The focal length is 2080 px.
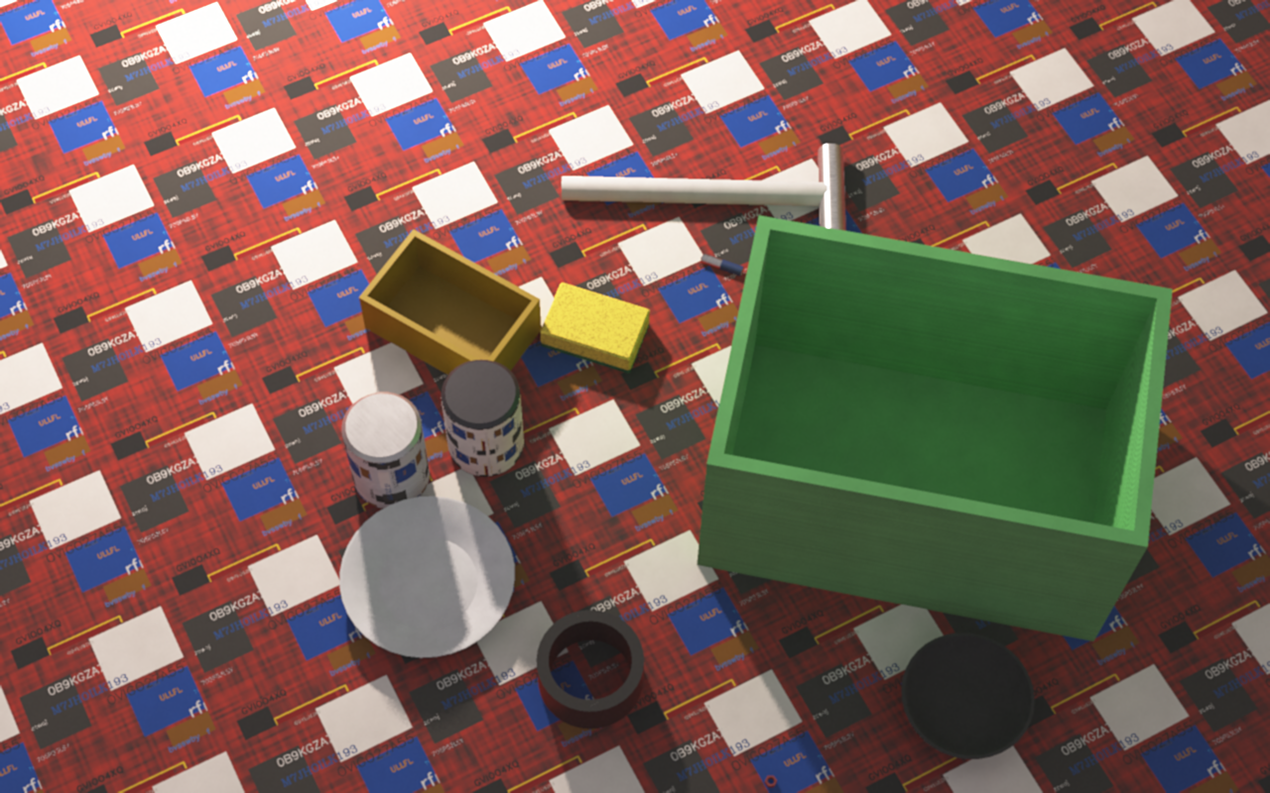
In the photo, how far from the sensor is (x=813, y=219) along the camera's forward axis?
2.175m

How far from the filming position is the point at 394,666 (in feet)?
6.355

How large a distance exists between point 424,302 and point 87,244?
0.357m

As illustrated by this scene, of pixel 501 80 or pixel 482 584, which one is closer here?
pixel 482 584

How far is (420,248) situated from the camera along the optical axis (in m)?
2.103

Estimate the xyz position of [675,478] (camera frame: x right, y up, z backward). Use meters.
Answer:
(0.039, -0.080, -2.032)

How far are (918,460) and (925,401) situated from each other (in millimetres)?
66

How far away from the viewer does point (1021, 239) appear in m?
2.167

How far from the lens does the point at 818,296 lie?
199.4cm

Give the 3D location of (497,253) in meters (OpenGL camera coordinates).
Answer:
(-0.142, 0.148, -2.150)

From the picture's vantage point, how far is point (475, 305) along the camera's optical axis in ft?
6.945

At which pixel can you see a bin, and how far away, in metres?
[448,307], 2.115 metres

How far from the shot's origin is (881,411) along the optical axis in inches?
81.34

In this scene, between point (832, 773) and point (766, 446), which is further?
point (766, 446)

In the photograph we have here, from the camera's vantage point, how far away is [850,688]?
193.3cm

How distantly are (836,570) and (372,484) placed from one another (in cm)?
44.3

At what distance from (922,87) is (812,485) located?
0.641 meters

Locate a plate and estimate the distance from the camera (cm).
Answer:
(427, 576), 197.6 cm

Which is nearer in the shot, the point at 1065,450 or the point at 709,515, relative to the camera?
the point at 709,515
